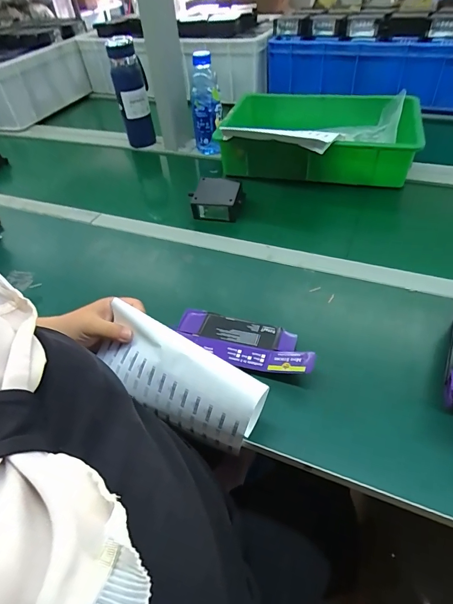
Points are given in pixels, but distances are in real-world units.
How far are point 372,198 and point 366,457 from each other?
1.830 feet

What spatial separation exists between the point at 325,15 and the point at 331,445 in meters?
1.096

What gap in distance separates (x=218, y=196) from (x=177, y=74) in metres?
0.461

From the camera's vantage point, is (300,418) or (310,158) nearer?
(300,418)

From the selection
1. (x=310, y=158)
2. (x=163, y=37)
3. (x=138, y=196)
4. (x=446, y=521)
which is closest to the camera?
(x=446, y=521)

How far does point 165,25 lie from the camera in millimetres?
835

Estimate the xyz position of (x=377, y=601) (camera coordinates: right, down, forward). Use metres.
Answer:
(0.236, 0.466, 0.566)

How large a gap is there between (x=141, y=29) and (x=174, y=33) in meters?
0.080

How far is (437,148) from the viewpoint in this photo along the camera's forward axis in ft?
3.339

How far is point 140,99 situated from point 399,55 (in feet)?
2.214

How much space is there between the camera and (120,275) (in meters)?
0.755

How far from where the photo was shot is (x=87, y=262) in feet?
2.502

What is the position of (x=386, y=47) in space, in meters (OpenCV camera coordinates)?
(0.408, -0.647, 0.925)

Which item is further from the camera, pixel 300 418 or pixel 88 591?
pixel 300 418

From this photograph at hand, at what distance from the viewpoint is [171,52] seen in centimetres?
88.0

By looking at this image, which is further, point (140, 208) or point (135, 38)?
point (140, 208)

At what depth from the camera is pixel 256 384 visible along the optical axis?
0.363 meters

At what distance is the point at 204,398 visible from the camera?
0.379 metres

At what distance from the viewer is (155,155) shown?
98.7 centimetres

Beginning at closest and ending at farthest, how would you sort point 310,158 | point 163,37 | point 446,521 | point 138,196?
point 446,521 → point 310,158 → point 163,37 → point 138,196

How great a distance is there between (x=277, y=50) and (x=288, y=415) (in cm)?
105.1

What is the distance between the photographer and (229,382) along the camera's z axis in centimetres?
36.2

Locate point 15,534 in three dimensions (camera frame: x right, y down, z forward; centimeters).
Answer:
(-9.6, 10.6, 16.6)
